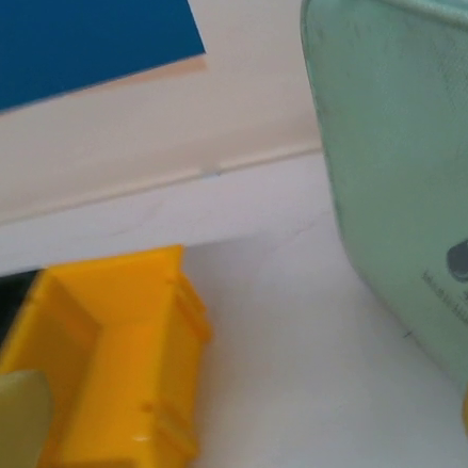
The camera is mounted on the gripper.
Seen through the back of a slide of this image, which side holds the mint-green bag @ (453,93), right or left?
=> Left
Of the two upright gridlines in a rule-of-thirds overlay, which one, right or left, is more distant from the yellow-orange bin @ (115,328)?
=> Right
Were the yellow-orange bin @ (115,328) exchanged with an item placed at the very middle of the picture, in which direction, right or left, would the item be carried?
=> Left
